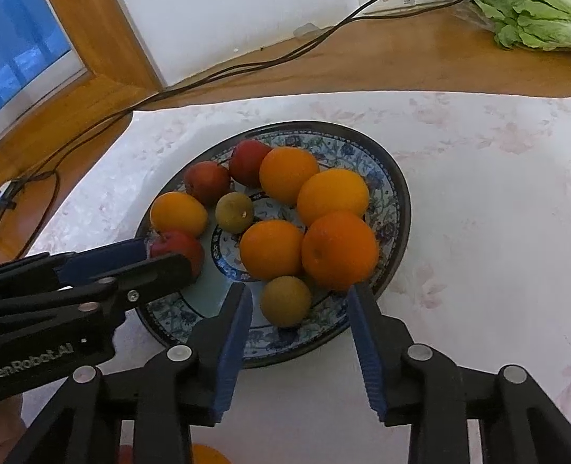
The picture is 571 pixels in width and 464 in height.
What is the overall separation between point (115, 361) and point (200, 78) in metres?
0.406

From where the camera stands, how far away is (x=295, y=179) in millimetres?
181

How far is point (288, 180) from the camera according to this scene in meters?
0.182

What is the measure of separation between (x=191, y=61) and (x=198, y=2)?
0.316 ft

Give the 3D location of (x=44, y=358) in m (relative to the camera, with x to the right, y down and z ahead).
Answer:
(-0.074, 0.040, 0.074)

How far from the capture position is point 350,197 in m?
0.159

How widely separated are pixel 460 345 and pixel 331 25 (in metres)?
0.468

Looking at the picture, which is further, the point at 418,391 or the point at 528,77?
the point at 528,77

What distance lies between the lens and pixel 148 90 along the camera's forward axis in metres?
0.445

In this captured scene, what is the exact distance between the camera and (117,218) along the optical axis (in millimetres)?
264

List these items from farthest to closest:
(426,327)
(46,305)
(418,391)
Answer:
(426,327), (46,305), (418,391)

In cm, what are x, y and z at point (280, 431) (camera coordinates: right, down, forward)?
(-0.3, 9.1, 12.9)

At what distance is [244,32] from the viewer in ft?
1.369

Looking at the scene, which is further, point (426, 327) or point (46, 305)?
point (426, 327)

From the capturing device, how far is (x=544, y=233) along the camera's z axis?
0.448ft

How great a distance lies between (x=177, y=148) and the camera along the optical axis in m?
0.309

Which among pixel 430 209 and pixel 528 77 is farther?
pixel 528 77

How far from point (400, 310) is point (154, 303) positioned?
0.136 m

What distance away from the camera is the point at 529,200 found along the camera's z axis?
0.151 m

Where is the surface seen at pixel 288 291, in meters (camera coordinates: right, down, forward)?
(0.001, 0.026, 0.144)

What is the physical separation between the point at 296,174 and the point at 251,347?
95mm

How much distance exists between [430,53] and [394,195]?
24.0cm

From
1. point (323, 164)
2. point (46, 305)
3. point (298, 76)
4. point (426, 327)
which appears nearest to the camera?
point (46, 305)
